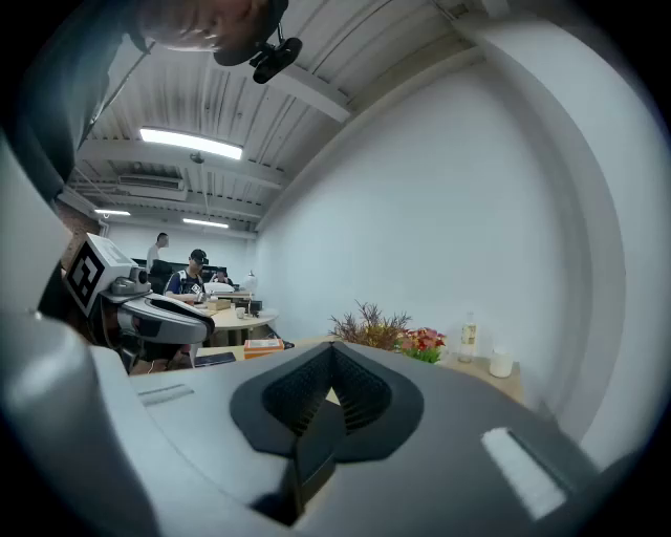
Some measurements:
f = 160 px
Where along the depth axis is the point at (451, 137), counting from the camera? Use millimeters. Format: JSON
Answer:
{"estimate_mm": 667}
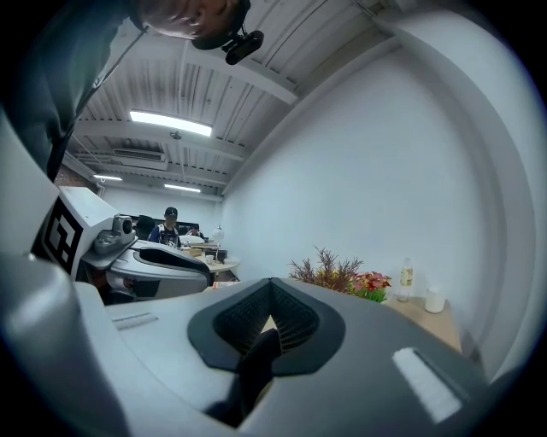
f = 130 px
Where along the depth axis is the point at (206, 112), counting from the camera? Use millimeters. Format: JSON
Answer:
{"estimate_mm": 1736}
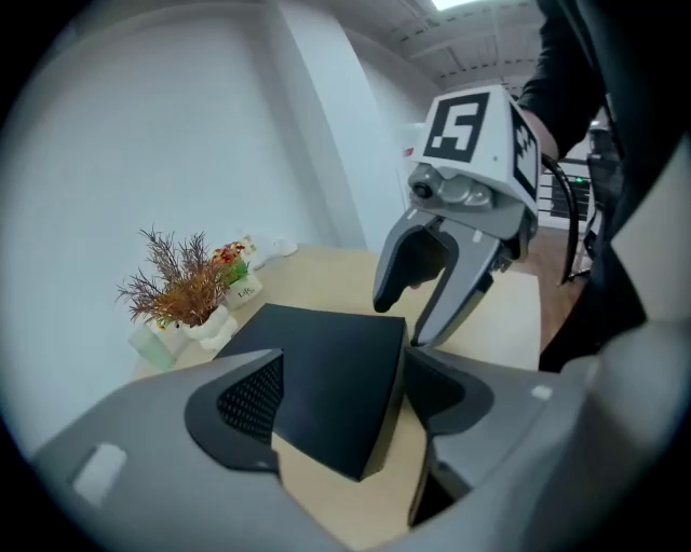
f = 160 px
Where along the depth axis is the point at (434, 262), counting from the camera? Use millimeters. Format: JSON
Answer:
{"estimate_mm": 172}
